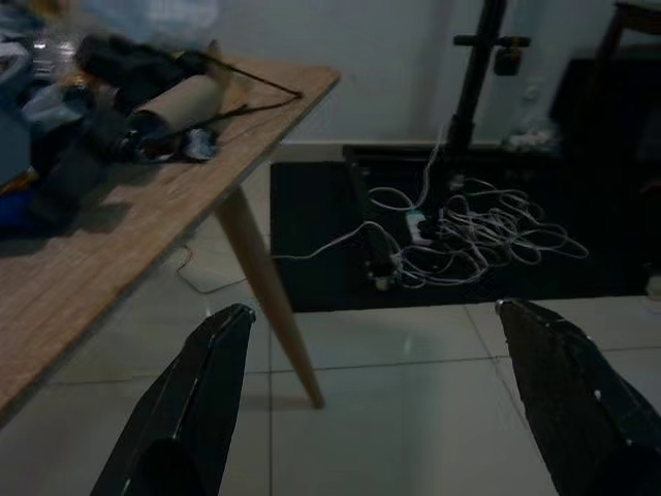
What's the distance from my viewpoint to point (x=74, y=245)?
It's roughly 24.1 cm from the lens.
How much farther than point (x=179, y=27) is point (x=479, y=241) from the camera?
Just about 99.6 cm.
I'm checking: point (x=130, y=149) further than 20 cm from the camera?
Yes.
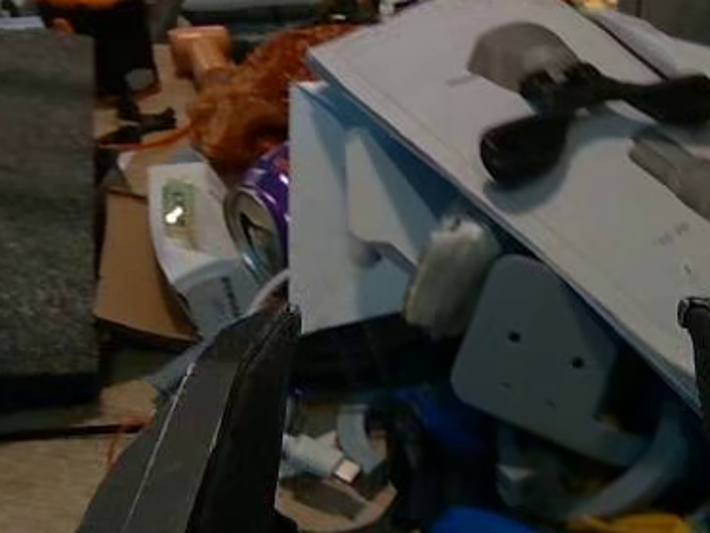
What's the distance from my viewpoint to point (x=268, y=428)?
It's roughly 9.6 cm from the lens.
I'm checking: point (x=615, y=302) further than 30 cm from the camera?
No.
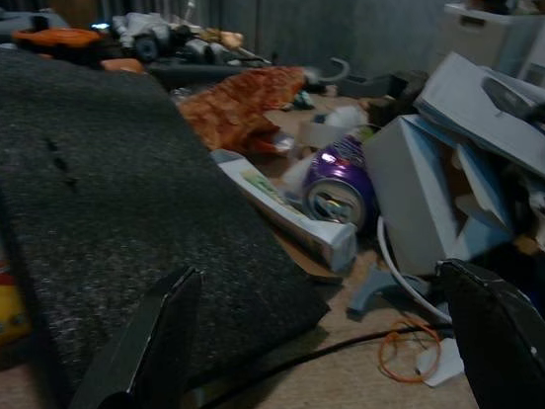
What's the distance from my viewpoint to point (x=475, y=272)?
It's roughly 9.2 cm from the lens.
I'm checking: point (x=116, y=378) further than 13 cm from the camera?
No.
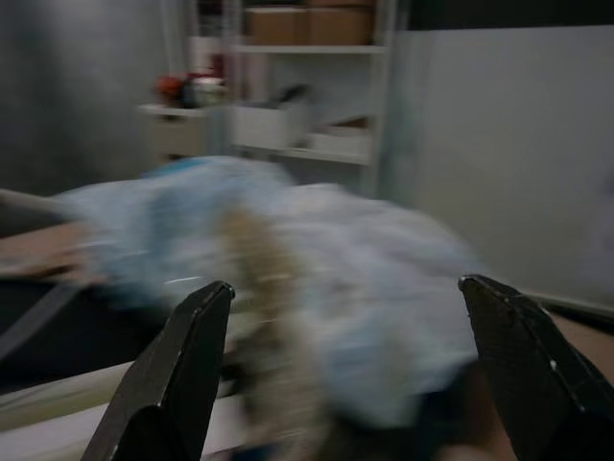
What's the distance from my viewpoint to point (x=139, y=254)?
It's roughly 27.0 cm from the lens.
I'm checking: point (x=229, y=160) further than 17 cm from the camera?
Yes.
